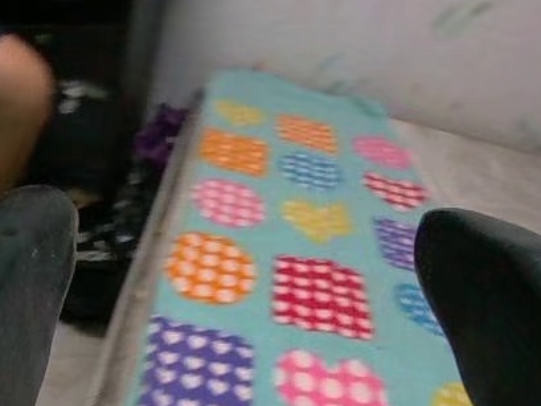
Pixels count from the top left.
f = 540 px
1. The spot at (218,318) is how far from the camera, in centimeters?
62.3 cm.
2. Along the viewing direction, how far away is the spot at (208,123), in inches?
40.6 in.
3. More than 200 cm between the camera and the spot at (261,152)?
No.
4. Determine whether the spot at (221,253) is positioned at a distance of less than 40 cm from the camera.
No.
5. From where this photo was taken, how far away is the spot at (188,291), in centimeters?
64.6 cm.
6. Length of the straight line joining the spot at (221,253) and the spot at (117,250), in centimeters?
34.5 cm.
